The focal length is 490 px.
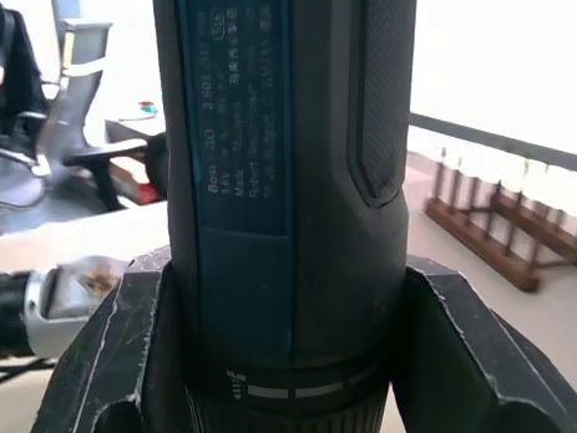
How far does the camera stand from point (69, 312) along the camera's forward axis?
0.308m

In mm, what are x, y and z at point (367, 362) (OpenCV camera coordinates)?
(12, 23, 78)

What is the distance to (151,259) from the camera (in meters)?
0.084

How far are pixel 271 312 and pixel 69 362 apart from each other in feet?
0.090

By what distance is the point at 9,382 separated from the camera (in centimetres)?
37.9

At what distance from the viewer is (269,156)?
6.2 cm

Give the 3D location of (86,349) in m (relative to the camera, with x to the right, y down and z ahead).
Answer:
(-0.027, 0.018, 0.063)

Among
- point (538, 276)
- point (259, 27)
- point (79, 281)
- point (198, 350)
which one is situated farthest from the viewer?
point (538, 276)

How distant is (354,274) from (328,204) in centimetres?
1.2

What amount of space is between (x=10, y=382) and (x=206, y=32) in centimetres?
41.5

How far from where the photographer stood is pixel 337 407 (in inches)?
3.07

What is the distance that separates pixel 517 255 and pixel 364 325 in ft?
1.952

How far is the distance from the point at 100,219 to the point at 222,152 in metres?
0.664

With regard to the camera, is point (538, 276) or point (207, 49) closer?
point (207, 49)

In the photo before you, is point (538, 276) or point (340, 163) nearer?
point (340, 163)

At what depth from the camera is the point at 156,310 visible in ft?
0.229

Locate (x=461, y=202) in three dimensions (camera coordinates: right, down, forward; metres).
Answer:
(0.258, -0.022, 0.758)

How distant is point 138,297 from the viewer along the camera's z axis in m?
0.072

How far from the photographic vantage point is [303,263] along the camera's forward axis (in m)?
0.066

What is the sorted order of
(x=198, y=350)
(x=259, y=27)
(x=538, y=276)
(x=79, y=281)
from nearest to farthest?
(x=259, y=27)
(x=198, y=350)
(x=79, y=281)
(x=538, y=276)

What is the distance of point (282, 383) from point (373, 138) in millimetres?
38

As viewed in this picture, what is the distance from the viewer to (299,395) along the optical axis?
7.5cm
